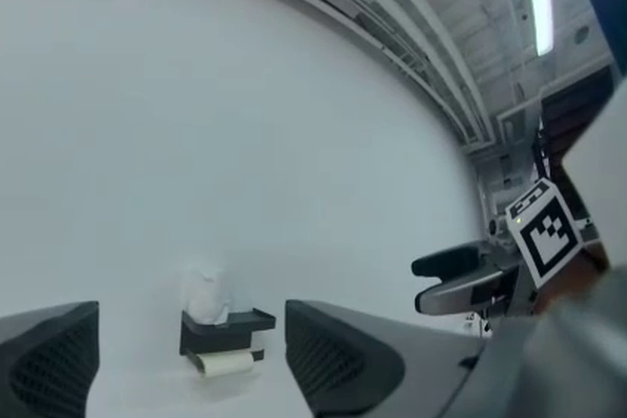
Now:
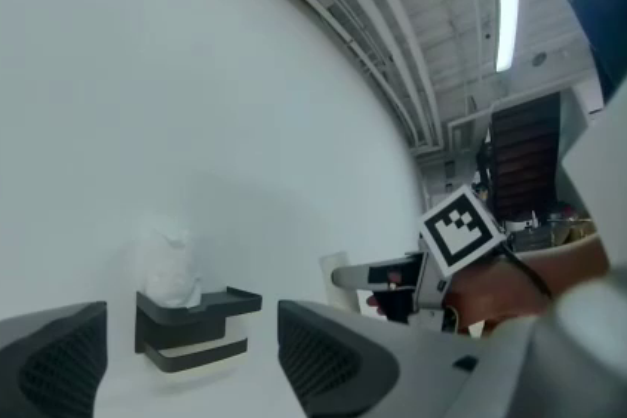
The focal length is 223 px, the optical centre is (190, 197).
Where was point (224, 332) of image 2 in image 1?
[250, 344]
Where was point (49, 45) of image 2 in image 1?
[105, 127]
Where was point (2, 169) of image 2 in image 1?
[85, 229]
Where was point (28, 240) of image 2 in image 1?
[106, 277]
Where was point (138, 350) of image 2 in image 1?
[181, 355]
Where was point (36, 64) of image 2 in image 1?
[98, 145]
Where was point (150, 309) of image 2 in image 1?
[190, 324]
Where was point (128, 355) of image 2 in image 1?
[174, 356]
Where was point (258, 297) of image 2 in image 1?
[273, 318]
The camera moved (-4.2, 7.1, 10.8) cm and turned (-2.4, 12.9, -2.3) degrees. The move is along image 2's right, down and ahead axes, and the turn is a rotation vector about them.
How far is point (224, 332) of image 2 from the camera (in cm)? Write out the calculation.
In image 1: (250, 344)
Lens distortion: too large to triangulate
Depth by eye ≈ 36.2 cm
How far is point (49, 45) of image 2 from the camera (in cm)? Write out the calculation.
In image 1: (105, 127)
Lens distortion: too large to triangulate
Depth by eye ≈ 28.8 cm
